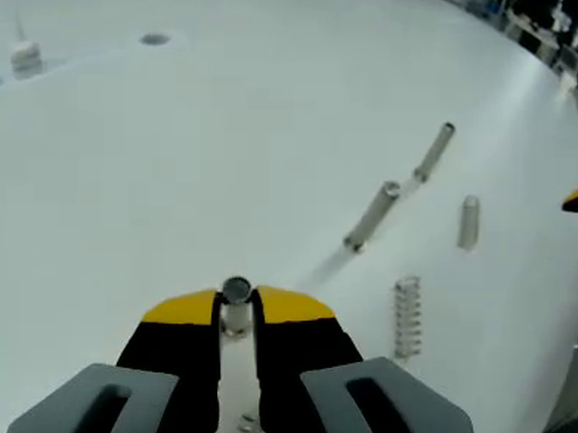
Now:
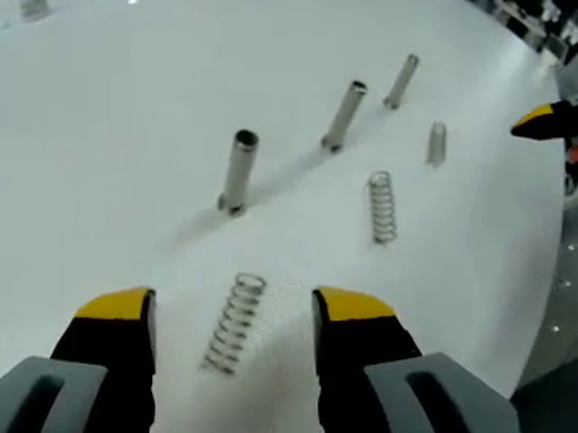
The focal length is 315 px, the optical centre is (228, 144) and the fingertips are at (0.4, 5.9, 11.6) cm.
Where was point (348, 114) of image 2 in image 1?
[377, 215]
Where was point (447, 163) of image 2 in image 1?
[479, 245]
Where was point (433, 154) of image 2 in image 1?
[465, 236]
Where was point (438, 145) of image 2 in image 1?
[471, 225]
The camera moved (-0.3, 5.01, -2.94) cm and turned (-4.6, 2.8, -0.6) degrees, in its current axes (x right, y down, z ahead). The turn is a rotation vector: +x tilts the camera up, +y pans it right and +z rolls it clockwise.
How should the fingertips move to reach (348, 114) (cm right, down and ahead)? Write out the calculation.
Same point in image 1: (377, 215)
Lens distortion: too large to triangulate
Depth: about 20.4 cm
Right of the camera: about 8.2 cm
Down from the camera: about -2.1 cm
From the fingertips = (right, down, depth) - fingertips = (8.2, -2.1, 20.4) - (0.4, 5.9, 11.6) = (7.8, -8.0, 8.8) cm
Would the fingertips close on that exact spot? no
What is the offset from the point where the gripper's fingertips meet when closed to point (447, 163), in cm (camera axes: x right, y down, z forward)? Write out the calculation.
Same point in image 1: (479, 245)
Lens distortion: too large to triangulate
Depth: about 24.1 cm
Right of the camera: about 20.3 cm
Down from the camera: about 1.7 cm
From the fingertips = (right, down, depth) - fingertips = (20.3, 1.7, 24.1) - (0.4, 5.9, 11.6) = (19.9, -4.2, 12.5) cm
Would the fingertips close on that exact spot? no
